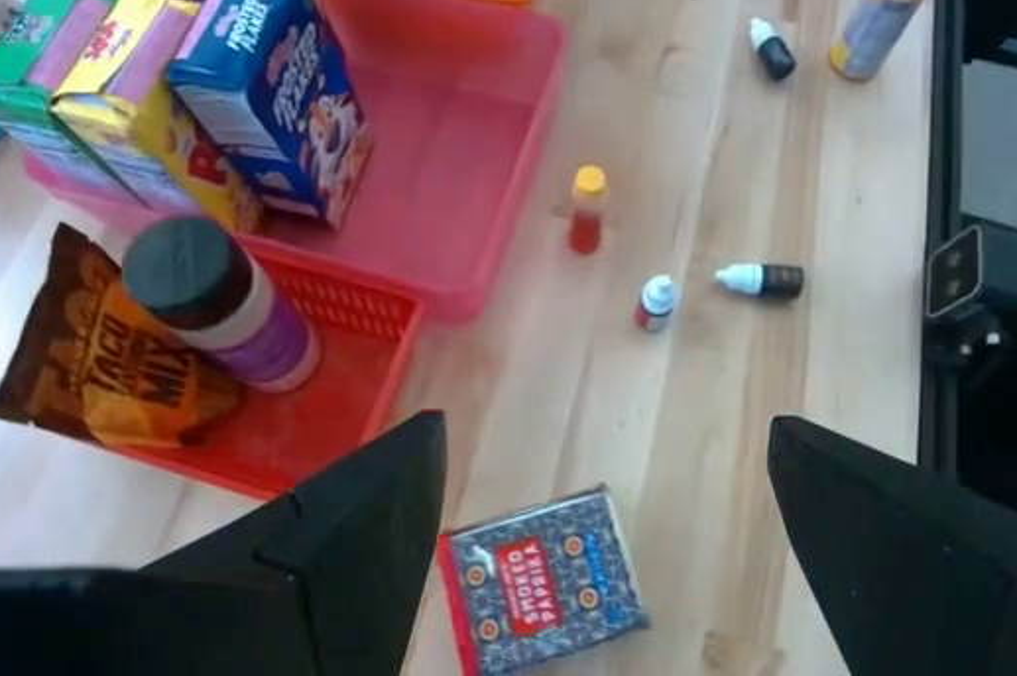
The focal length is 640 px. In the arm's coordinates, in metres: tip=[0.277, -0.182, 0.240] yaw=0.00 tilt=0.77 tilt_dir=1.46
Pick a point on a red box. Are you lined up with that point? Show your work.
Red box: pixel (547, 578)
Going straight down, the gripper lands at: (533, 544)
Error right in the image: about 0.006 m
Error up in the image: about -0.014 m
Image right, in the arm's axes = (cos(yaw), sin(yaw)) = (cos(0.00), sin(0.00)) = (1.000, 0.000)
Image up, in the arm's axes = (-sin(yaw), cos(yaw)) = (0.000, 1.000)
Move = error right * image right + error up * image up = 0.006 * (1.000, 0.000) + (-0.014) * (0.000, 1.000) = (0.006, -0.014) m
Goal = tip + move = (0.277, -0.182) + (0.006, -0.014) = (0.283, -0.196) m
Distance to move = sqrt(0.006^2 + (-0.014)^2) = 0.015 m
Lined up (within 0.02 m)? 0.015 < 0.02, so yes
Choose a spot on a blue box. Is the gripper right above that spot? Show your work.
Blue box: pixel (282, 97)
Going straight down, the gripper lands at: (533, 544)
Error right in the image: about -0.127 m
Error up in the image: about 0.200 m
Image right, in the arm's axes = (cos(yaw), sin(yaw)) = (cos(0.00), sin(0.00)) = (1.000, 0.000)
Image up, in the arm's axes = (-sin(yaw), cos(yaw)) = (0.000, 1.000)
Move = error right * image right + error up * image up = -0.127 * (1.000, 0.000) + 0.200 * (0.000, 1.000) = (-0.127, 0.200) m
Goal = tip + move = (0.277, -0.182) + (-0.127, 0.200) = (0.150, 0.018) m
Distance to move = sqrt((-0.127)^2 + 0.200^2) = 0.237 m
Lined up (within 0.02 m)? 0.237 >= 0.02, so no
